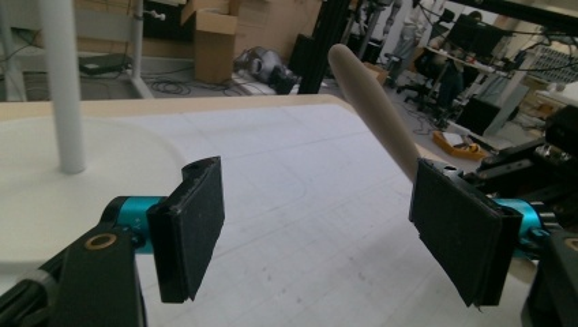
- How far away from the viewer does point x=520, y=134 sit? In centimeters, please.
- 358.9 centimeters
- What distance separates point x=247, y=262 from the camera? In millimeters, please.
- 260 millimeters
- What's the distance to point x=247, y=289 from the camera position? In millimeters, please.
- 237 millimeters
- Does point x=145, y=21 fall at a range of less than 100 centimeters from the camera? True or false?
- false
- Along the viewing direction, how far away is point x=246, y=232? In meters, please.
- 0.288 meters
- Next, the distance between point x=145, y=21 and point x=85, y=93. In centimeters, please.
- 91.9 centimeters
